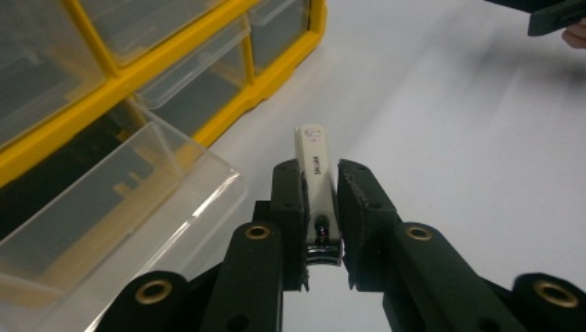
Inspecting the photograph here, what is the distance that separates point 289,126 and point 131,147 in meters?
0.171

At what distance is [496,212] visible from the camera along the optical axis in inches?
10.72

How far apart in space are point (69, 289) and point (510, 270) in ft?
1.115

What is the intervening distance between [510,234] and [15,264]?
354 mm

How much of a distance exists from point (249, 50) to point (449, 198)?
235 mm

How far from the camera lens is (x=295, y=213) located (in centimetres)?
7.7

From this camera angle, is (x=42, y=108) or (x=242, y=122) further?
(x=242, y=122)

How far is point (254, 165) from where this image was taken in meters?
0.297

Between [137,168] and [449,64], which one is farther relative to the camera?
[449,64]

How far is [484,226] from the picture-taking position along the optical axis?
0.869 feet

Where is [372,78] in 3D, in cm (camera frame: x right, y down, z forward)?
(9.8, -10.8, 36.9)

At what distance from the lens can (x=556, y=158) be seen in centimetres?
30.6

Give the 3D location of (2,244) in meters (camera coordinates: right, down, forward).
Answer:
(-0.144, 0.039, 0.148)

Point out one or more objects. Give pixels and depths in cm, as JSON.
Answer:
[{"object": "nail clipper", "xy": [315, 181], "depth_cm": 10.3}]

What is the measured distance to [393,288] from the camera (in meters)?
0.070

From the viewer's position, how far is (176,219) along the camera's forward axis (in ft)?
0.866

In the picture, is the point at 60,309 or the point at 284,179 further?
the point at 60,309

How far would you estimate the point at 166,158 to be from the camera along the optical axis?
0.222 meters
